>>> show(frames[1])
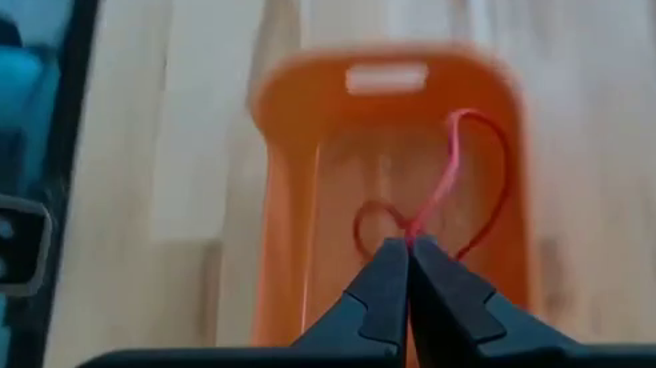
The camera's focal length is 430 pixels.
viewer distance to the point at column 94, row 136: 0.263 m
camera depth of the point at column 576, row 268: 0.180 m
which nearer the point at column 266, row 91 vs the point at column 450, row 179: the point at column 266, row 91
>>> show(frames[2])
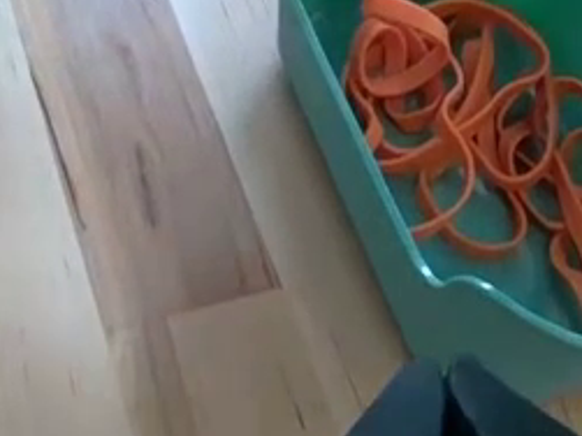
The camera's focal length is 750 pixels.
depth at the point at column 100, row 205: 0.195 m
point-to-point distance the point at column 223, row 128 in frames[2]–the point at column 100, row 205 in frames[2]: 0.041 m
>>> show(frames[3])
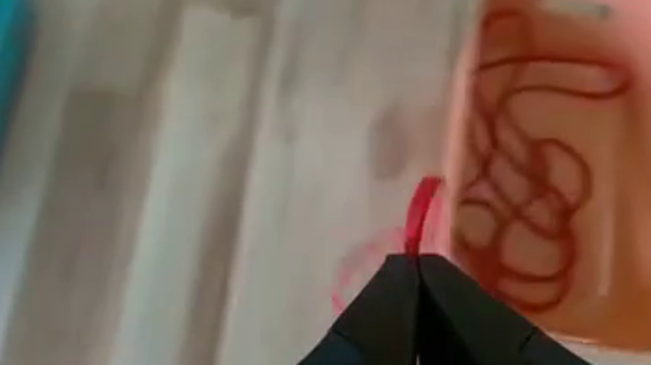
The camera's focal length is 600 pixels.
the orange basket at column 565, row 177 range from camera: 0.285 m
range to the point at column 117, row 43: 0.290 m
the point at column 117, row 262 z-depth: 0.265 m
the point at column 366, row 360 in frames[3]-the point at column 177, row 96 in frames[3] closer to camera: the point at column 366, row 360 in frames[3]
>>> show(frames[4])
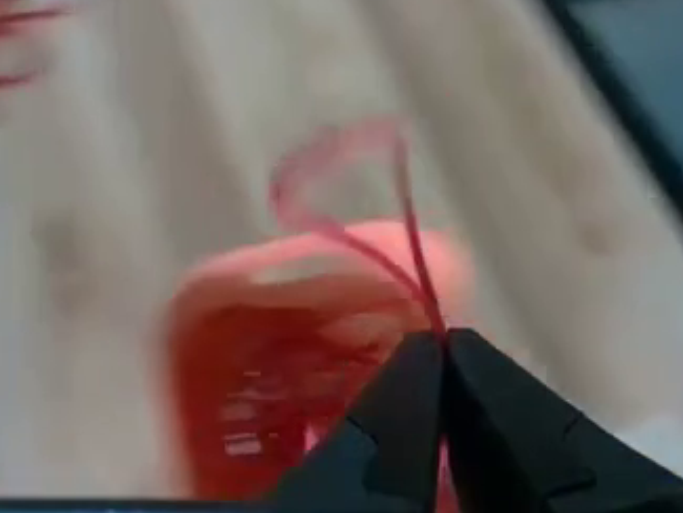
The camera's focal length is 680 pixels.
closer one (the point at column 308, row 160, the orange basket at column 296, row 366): the orange basket at column 296, row 366
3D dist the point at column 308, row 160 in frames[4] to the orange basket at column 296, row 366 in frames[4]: 0.101 m
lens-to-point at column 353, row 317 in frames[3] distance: 0.078 m
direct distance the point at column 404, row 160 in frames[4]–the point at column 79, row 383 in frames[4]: 0.167 m
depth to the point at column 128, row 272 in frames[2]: 0.186 m
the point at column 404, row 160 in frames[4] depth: 0.316 m
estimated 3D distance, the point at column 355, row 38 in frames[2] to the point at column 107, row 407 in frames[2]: 0.119 m
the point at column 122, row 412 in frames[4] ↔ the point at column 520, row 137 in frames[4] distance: 0.214 m
